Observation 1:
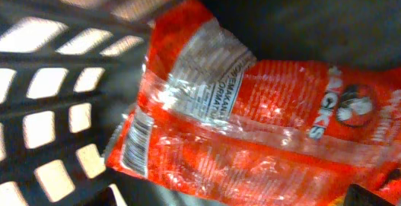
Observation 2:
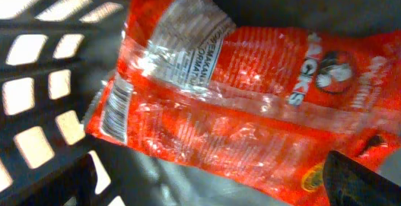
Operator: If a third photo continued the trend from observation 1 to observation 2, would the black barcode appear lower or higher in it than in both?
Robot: higher
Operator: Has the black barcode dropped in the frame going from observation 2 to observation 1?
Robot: yes
